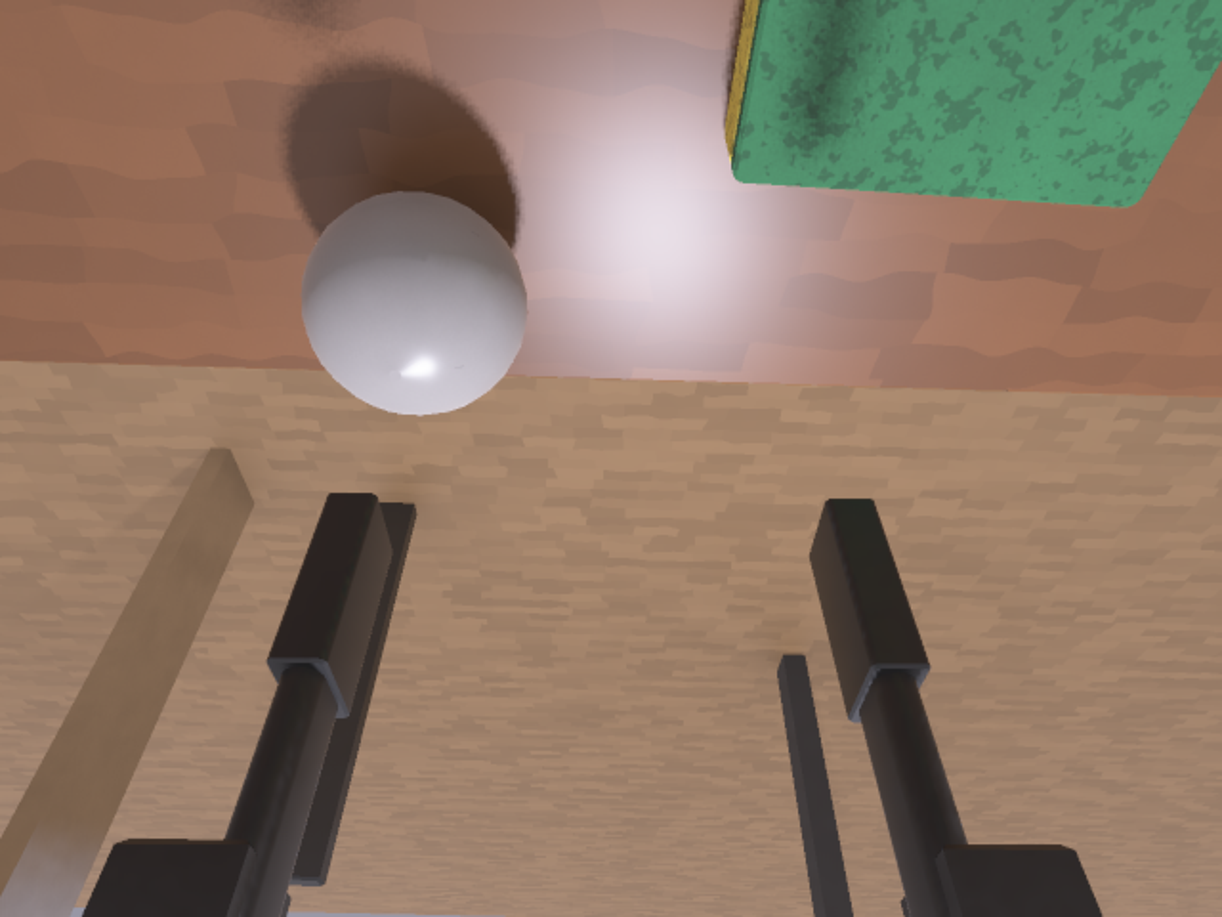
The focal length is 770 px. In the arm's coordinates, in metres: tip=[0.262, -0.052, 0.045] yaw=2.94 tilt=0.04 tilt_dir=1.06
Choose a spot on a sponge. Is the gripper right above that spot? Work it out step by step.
Sponge: pixel (969, 94)
Spot straight below the gripper: (608, 248)
Offset right in the image ≈ 0.077 m
Offset up in the image ≈ 0.052 m
Image right, in the arm's axes = (cos(yaw), sin(yaw)) = (cos(2.94), sin(2.94)) = (-0.980, 0.200)
Image up, in the arm's axes = (-sin(yaw), cos(yaw)) = (-0.200, -0.980)
Move = offset right × image right + offset up × image up = 0.077 × (-0.980, 0.200) + 0.052 × (-0.200, -0.980) = (-0.086, -0.036) m
New position = tip + move = (0.262, -0.052) + (-0.086, -0.036) = (0.176, -0.088) m
Distance to move = √((-0.086)² + (-0.036)²) = 0.093 m
Lined up (within 0.02 m)? 0.093 ≥ 0.02, so no
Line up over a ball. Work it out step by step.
Ball: pixel (413, 302)
Spot straight below the gripper: (608, 248)
Offset right in the image ≈ -0.044 m
Offset up in the image ≈ 0.016 m (as if seen from straight overhead; perspective puts the point's pixel below the landing spot)
Image right, in the arm's axes = (cos(yaw), sin(yaw)) = (cos(2.94), sin(2.94)) = (-0.980, 0.200)
Image up, in the arm's axes = (-sin(yaw), cos(yaw)) = (-0.200, -0.980)
Move = offset right × image right + offset up × image up = -0.044 × (-0.980, 0.200) + 0.016 × (-0.200, -0.980) = (0.040, -0.024) m
New position = tip + move = (0.262, -0.052) + (0.040, -0.024) = (0.302, -0.076) m
Distance to move = √(0.040² + (-0.024)²) = 0.047 m
Lined up already (within 0.02 m)? 0.047 ≥ 0.02, so no
